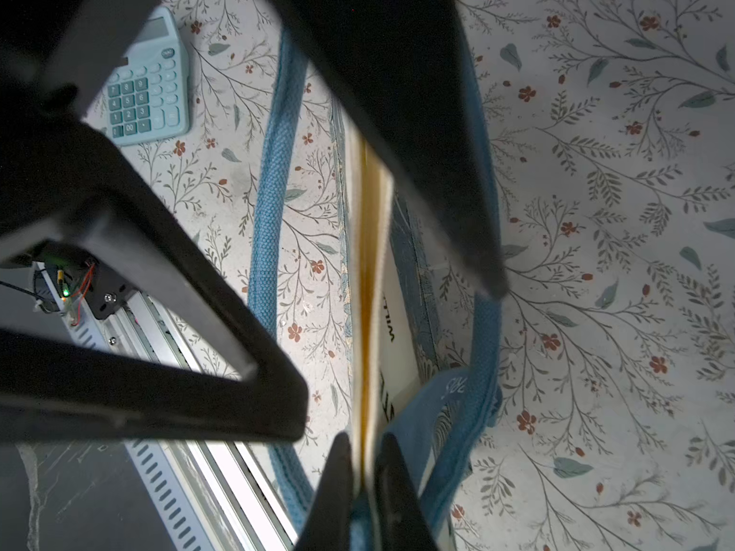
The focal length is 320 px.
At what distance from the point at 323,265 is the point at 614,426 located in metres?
0.32

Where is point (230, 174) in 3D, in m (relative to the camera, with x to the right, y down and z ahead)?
(-0.171, -0.119, 0.401)

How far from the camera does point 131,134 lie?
420 millimetres

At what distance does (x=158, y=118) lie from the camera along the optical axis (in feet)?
1.35

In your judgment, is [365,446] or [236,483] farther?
[236,483]

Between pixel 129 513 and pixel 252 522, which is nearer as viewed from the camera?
pixel 252 522

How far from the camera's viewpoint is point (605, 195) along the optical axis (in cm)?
31.4

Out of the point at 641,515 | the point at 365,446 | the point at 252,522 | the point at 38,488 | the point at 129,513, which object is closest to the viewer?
the point at 365,446

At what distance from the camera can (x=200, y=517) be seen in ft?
1.19

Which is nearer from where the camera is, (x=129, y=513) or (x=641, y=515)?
(x=641, y=515)

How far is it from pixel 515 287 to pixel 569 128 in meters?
0.17

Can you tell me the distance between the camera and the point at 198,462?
14.55 inches

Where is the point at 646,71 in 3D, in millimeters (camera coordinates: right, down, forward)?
(281, -192, 318)

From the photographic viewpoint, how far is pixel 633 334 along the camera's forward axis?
0.30 metres

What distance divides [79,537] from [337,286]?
422 mm

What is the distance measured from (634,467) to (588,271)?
6.62 inches

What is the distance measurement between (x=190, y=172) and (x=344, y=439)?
42.7 cm

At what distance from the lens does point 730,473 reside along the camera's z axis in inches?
10.83

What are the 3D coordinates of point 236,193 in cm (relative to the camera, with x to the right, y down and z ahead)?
(-16.3, -9.5, 39.6)

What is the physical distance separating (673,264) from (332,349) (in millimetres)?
340

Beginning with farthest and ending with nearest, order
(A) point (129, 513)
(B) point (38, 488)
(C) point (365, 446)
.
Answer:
(B) point (38, 488)
(A) point (129, 513)
(C) point (365, 446)

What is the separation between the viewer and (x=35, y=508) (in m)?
0.41

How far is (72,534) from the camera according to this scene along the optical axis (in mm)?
393
